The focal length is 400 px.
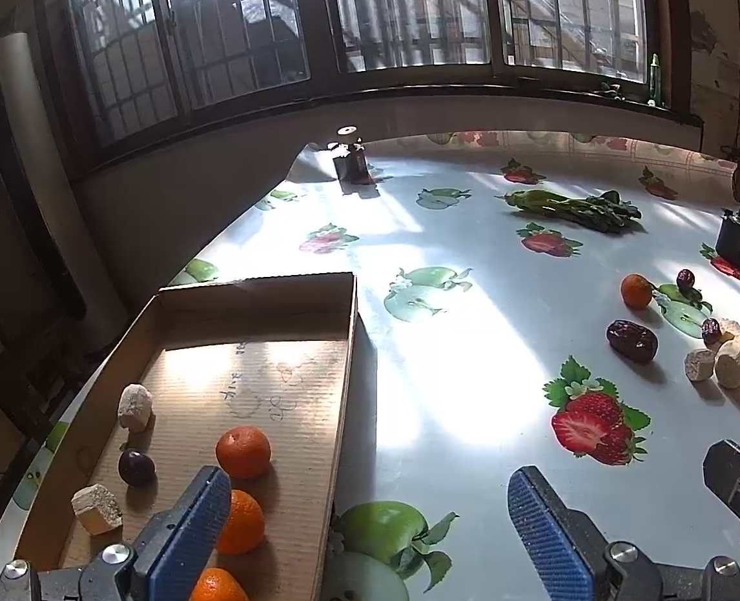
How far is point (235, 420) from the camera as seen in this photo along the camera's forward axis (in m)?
0.258

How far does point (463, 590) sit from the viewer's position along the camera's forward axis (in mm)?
151

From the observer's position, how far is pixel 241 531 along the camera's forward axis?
16.5cm

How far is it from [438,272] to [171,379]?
268 mm

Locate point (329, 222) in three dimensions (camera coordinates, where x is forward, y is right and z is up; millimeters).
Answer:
(542, -55, 109)

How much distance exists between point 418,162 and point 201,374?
562 mm

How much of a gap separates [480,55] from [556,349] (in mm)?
1329

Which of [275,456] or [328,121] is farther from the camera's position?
[328,121]

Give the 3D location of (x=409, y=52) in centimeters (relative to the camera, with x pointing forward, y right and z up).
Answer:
(124.8, 14.1, 91.9)

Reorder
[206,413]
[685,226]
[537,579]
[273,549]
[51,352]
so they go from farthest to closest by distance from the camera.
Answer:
1. [51,352]
2. [685,226]
3. [206,413]
4. [273,549]
5. [537,579]

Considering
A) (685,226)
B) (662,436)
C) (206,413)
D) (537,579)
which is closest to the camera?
(537,579)

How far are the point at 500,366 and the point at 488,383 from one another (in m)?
0.019

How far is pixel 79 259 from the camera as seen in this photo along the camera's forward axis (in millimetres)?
1509

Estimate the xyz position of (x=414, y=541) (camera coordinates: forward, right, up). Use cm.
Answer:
(17.8, 2.4, -12.4)

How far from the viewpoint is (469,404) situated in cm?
25.1

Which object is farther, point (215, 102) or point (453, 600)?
point (215, 102)

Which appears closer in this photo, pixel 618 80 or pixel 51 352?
pixel 618 80

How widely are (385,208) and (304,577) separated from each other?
0.477m

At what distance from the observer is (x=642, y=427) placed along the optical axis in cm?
20.9

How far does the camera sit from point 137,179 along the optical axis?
153.3 centimetres

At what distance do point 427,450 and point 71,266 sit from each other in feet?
6.196

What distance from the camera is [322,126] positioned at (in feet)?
4.321

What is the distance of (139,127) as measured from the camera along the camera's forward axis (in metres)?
1.618
